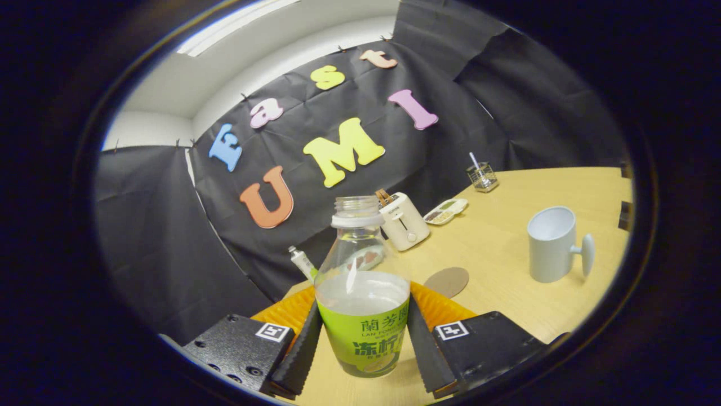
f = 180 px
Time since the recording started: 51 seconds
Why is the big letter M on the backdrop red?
It isn't red; it's yellow.
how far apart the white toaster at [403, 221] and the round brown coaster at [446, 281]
26.8 centimeters
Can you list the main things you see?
Bottle, mug, toaster, round coaster, small glass, colourful letters, black curtain
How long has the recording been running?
The recording has been running for 51 seconds.
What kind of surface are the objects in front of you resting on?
They are on a light wooden table.
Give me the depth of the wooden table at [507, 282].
20.8 centimeters
